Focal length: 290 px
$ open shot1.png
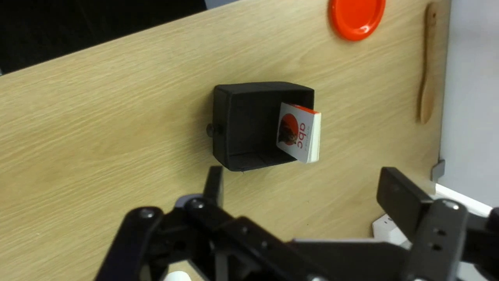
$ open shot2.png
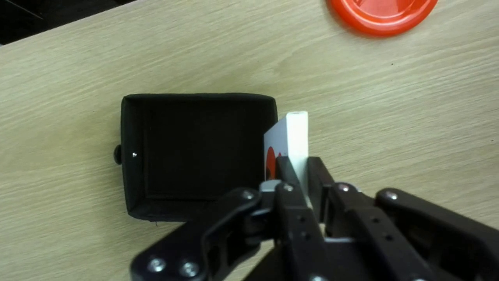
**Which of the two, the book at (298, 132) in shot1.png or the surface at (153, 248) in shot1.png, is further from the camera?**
book at (298, 132) in shot1.png

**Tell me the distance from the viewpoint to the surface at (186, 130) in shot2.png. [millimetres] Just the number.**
373

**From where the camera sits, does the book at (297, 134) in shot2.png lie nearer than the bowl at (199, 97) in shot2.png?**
yes

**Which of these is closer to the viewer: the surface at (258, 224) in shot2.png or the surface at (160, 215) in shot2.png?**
surface at (258, 224) in shot2.png

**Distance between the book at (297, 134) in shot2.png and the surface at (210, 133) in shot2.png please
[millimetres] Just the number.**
215

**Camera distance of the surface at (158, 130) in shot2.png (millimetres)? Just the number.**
373

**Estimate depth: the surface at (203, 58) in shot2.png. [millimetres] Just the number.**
366

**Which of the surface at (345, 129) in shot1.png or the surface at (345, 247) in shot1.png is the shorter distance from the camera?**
surface at (345, 247) in shot1.png

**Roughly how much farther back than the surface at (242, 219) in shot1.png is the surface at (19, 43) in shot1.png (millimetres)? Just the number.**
837

